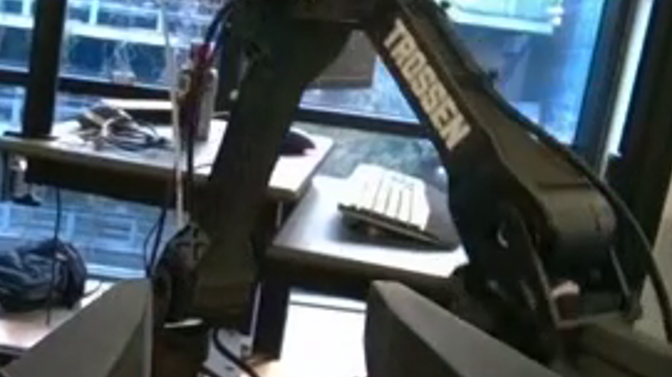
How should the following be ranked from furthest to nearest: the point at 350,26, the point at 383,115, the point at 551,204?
the point at 383,115, the point at 350,26, the point at 551,204

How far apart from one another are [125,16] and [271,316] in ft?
7.764

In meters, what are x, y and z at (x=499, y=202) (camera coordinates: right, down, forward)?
(0.090, 0.007, 0.479)

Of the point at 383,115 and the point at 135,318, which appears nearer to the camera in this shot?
the point at 135,318

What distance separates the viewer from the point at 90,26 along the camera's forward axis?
3.206 m

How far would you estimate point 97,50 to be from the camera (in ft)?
10.575

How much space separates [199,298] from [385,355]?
0.600m

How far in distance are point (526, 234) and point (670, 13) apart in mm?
310

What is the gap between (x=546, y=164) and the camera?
0.491 metres

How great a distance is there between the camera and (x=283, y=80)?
62.0 cm

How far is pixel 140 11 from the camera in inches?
126.42

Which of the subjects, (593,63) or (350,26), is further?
(593,63)

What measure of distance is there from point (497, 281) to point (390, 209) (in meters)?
0.814

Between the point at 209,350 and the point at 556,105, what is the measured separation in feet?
9.846

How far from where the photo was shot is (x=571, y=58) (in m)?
3.521

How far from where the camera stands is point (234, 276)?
2.267 feet

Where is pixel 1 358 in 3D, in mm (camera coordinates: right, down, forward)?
(-313, 160, 713)

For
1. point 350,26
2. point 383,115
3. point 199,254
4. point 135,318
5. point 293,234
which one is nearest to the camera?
point 135,318

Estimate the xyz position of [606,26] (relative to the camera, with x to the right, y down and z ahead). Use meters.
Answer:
(1.068, -0.660, 3.478)

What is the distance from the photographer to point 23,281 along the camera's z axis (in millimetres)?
2801

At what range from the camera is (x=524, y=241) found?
1.517 ft

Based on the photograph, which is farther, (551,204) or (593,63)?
(593,63)

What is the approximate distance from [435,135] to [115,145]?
2.520ft
